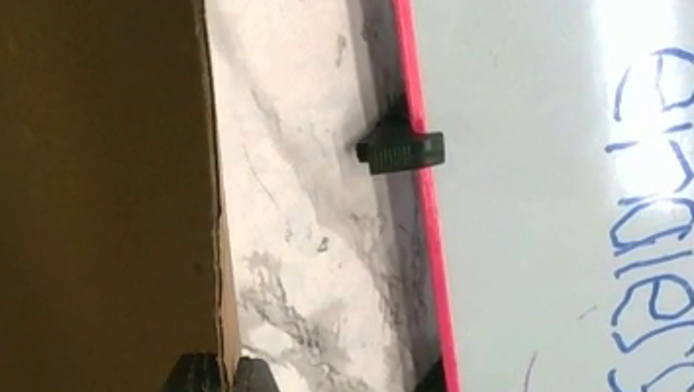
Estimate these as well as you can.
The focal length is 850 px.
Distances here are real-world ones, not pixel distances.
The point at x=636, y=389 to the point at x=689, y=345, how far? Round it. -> about 3 centimetres
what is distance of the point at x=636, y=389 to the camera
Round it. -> about 43 centimetres
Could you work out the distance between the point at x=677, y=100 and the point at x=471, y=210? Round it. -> about 9 centimetres
